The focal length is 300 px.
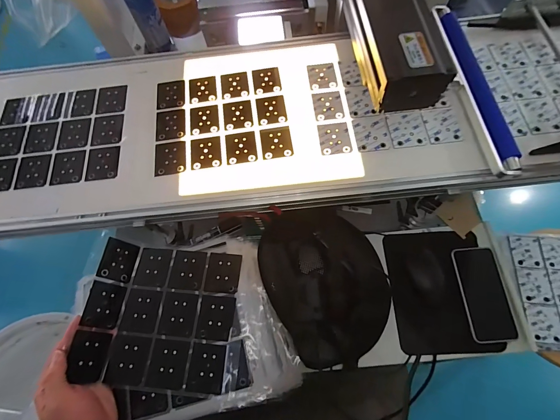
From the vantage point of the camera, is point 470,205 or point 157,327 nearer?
point 157,327

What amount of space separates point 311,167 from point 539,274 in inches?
20.87

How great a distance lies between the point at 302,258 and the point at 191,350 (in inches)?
9.95

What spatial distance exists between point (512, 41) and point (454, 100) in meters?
0.206

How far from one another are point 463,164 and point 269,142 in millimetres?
318

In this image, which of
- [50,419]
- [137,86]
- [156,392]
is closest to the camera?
[50,419]

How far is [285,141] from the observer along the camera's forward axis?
1.659ft

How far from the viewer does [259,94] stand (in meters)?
0.550

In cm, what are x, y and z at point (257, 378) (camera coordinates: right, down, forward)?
(-3.4, 25.2, 44.3)

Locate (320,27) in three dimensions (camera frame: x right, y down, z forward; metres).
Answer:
(0.095, -0.425, 0.688)

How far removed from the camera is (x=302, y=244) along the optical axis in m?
0.590

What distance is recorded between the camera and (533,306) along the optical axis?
1.905 ft

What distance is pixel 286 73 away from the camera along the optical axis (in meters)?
0.562

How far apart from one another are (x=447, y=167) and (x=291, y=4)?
1.610 feet

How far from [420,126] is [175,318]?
0.514m

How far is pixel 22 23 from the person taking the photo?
2.076 ft

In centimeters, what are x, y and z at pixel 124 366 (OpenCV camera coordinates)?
(-23.4, 23.5, 44.5)

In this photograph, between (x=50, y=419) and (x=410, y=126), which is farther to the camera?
(x=410, y=126)

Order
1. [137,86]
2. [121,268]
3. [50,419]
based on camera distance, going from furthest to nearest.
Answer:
[137,86]
[121,268]
[50,419]

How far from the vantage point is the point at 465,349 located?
511 mm

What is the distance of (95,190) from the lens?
49.9cm

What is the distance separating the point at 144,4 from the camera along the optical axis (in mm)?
693
